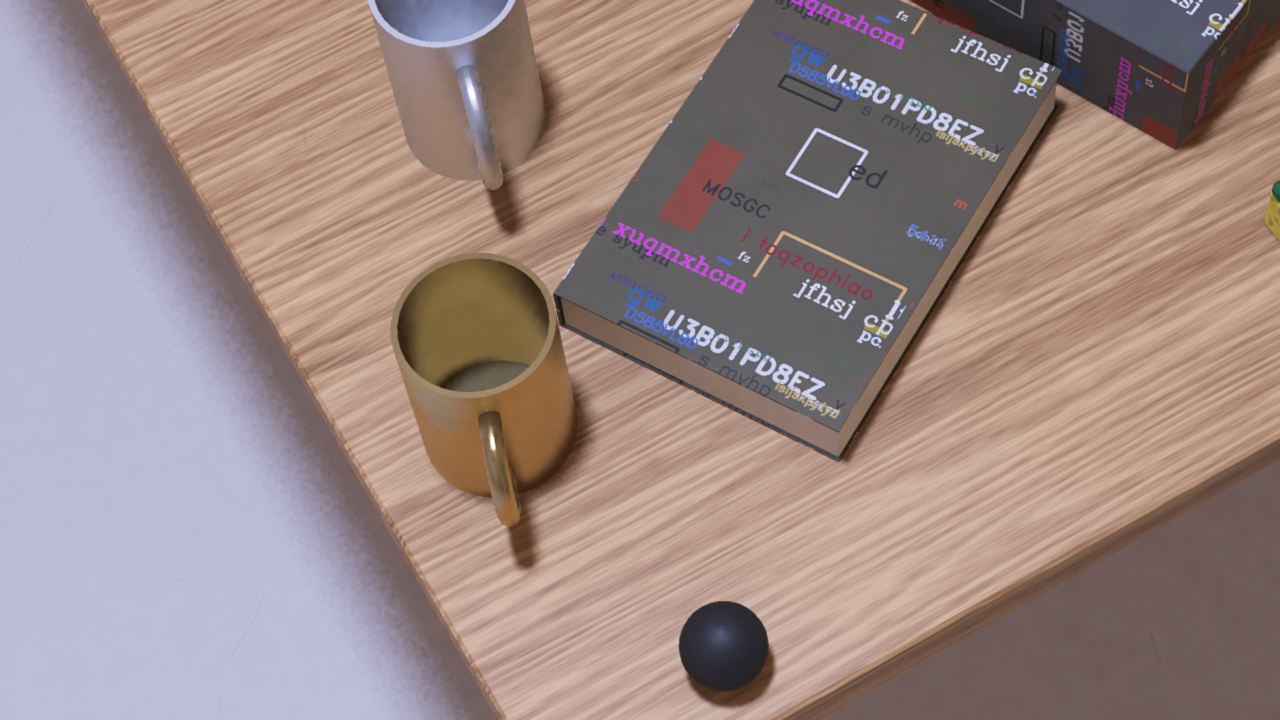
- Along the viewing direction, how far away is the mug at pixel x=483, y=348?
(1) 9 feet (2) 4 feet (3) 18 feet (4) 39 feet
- 2
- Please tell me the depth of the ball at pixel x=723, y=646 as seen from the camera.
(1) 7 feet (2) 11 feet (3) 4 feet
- 3
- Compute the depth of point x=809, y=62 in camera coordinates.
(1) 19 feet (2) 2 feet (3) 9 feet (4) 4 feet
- 4
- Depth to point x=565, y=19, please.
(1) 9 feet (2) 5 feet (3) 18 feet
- 2
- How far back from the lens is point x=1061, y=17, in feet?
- 4 feet
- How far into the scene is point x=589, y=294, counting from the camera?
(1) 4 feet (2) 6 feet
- 1
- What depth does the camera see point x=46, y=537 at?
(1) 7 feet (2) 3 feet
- 1
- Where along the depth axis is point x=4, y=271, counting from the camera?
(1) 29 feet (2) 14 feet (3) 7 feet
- 3
